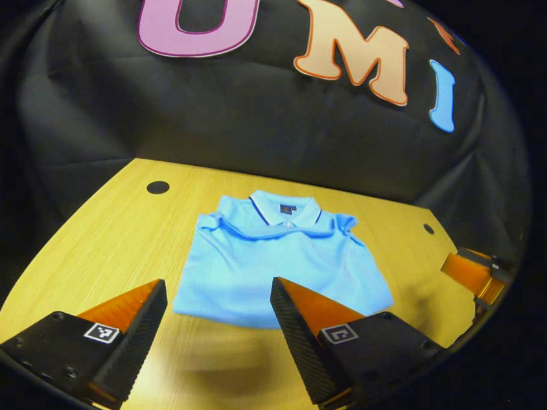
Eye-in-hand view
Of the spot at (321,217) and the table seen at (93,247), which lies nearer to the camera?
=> That's the table seen at (93,247).
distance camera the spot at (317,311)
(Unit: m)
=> The spot at (317,311) sits about 0.102 meters away.
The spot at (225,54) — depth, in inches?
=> Close to 12.8 inches.
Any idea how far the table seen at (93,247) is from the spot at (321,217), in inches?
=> That's roughly 17.5 inches.
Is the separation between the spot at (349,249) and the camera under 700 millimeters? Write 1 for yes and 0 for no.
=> 1
